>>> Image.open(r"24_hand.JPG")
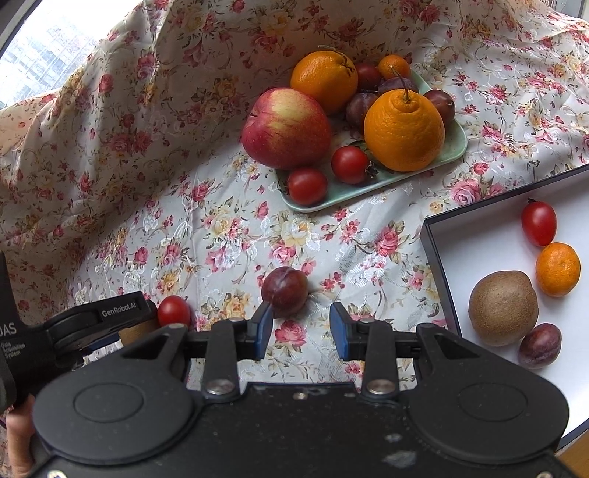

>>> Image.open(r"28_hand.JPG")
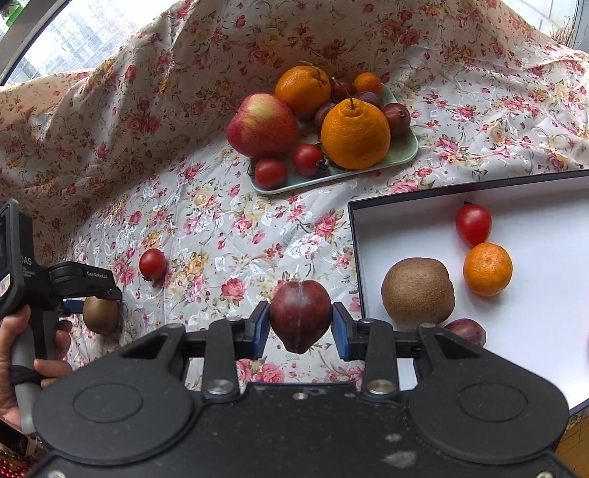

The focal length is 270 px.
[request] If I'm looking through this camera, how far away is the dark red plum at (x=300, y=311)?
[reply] roughly 113 millimeters
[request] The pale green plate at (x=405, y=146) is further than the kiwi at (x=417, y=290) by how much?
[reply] roughly 92 millimeters
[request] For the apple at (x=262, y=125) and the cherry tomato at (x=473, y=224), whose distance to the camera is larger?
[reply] the apple
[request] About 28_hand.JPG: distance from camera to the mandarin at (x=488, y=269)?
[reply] roughly 170 millimeters
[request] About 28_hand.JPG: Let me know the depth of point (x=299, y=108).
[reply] roughly 284 millimeters
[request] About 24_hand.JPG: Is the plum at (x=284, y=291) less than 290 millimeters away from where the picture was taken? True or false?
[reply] true
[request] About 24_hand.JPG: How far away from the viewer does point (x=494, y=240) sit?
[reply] roughly 185 millimeters
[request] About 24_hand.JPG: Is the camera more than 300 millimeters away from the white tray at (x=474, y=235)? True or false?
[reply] false
